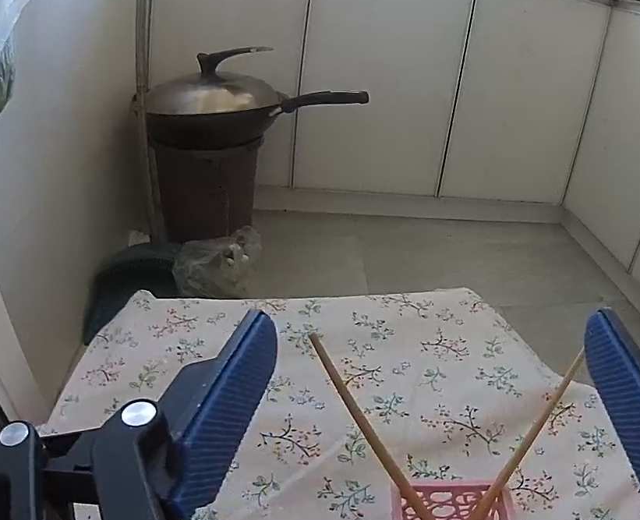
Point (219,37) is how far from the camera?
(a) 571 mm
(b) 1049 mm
(b) 1049 mm
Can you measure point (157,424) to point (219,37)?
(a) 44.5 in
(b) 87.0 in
(a) 44.5 in
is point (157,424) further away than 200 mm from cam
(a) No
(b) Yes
(a) No
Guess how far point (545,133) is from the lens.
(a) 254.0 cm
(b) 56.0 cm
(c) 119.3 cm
(c) 119.3 cm
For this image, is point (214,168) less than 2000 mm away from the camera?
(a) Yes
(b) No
(a) Yes
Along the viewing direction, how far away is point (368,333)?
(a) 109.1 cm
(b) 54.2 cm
(b) 54.2 cm
